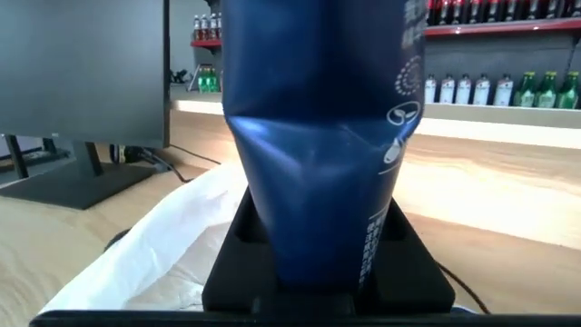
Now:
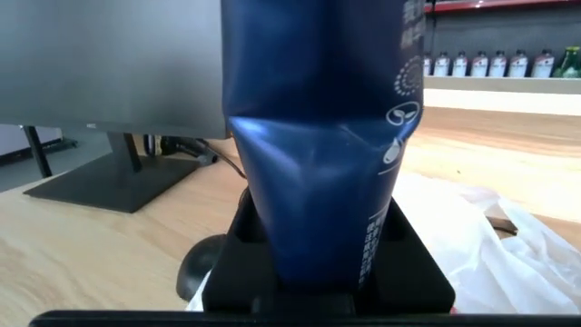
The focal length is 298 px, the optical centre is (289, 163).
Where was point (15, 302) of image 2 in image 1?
out of view
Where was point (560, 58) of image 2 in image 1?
[519, 82]
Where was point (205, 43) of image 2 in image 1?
[148, 68]
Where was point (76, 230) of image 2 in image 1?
[32, 222]
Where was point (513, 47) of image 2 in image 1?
[477, 71]
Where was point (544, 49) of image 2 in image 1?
[504, 73]
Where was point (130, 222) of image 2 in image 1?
[81, 217]
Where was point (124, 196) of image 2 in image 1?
[81, 196]
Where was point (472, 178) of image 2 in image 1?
hidden
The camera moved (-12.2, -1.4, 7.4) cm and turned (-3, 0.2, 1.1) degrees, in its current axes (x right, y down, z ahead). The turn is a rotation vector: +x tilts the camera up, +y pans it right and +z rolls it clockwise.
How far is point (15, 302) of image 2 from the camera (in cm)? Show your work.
Same point in image 1: out of view, so can't triangulate
Depth by eye ≈ 30.3 cm
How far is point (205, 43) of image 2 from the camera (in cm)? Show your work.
Same point in image 1: (148, 68)
Lens distortion: small
Corrected for the turn = (148, 68) rotated by (3, -0.2, -1.1) degrees = (142, 53)
Shift in x = 142 - 205 = -63 px
Pixels from centre = 142 - 289 = -147 px
Depth = (focal length * move right - pixels from centre * move ahead) / shift = (298 * (-12.2) - (-147) * 7.4) / (-63) = (-3635.6 - (-1087.8)) / (-63) = -2547.8 / (-63) = 40.4 cm
